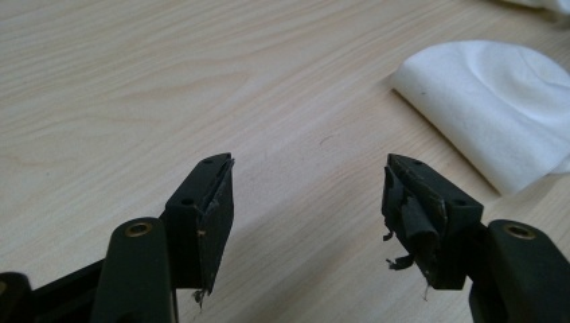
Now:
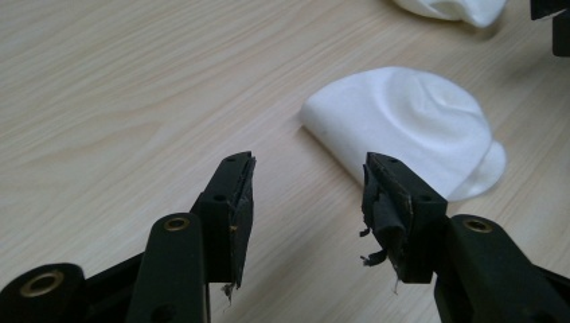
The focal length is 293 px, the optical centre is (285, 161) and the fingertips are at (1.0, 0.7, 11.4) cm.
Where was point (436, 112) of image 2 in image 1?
[539, 82]
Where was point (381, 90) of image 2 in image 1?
[474, 61]
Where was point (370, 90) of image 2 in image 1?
[465, 59]
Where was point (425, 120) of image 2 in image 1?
[526, 89]
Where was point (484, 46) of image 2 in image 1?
[568, 33]
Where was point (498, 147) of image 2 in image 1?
out of view
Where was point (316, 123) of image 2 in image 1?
[415, 83]
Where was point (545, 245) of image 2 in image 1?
out of view
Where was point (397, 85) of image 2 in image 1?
[494, 55]
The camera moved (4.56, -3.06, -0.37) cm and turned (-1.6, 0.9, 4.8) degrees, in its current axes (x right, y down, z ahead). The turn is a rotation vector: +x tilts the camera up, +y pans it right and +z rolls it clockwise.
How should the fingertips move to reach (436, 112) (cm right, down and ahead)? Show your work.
Match in image 1: (539, 82)
Lens distortion: small
Corrected for the turn = (539, 82) rotated by (1.6, -0.9, -4.8) degrees = (525, 53)
Shift in x = 525 - 436 = 89 px
Pixels from centre = 525 - 285 = 240 px
Depth = (focal length * move right - pixels from centre * move ahead) / shift = (293 * 4.56 - 240 * (-0.37)) / 89 = (1336.08 - (-88.8)) / 89 = 1424.88 / 89 = 16.0 cm
Right of the camera = (x - centre x) * depth / focal length = (436 - 285) * 16.0 / 293 = 8.2 cm
Down from the camera = (y - centre y) * depth / focal length = (112 - 161) * 16.0 / 293 = -2.7 cm
From the fingertips = (right, down, depth) - fingertips = (8.2, -2.7, 16.0) - (1.0, 0.7, 11.4) = (7.2, -3.4, 4.6) cm
Between the fingers? no
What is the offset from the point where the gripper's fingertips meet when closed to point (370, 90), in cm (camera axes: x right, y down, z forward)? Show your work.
Match in image 1: (465, 59)
Lens distortion: small
Corrected for the turn = (465, 59) rotated by (1.6, -0.9, -4.8) degrees = (451, 36)
Shift in x = 451 - 370 = 81 px
Pixels from centre = 451 - 285 = 166 px
Depth = (focal length * move right - pixels from centre * move ahead) / shift = (293 * 4.56 - 166 * (-0.37)) / 81 = (1336.08 - (-61.42)) / 81 = 1397.5 / 81 = 17.3 cm
Right of the camera = (x - centre x) * depth / focal length = (370 - 285) * 17.3 / 293 = 5.0 cm
Down from the camera = (y - centre y) * depth / focal length = (90 - 161) * 17.3 / 293 = -4.2 cm
From the fingertips = (right, down, depth) - fingertips = (5.0, -4.2, 17.3) - (1.0, 0.7, 11.4) = (4.0, -4.9, 5.9) cm
Between the fingers? no
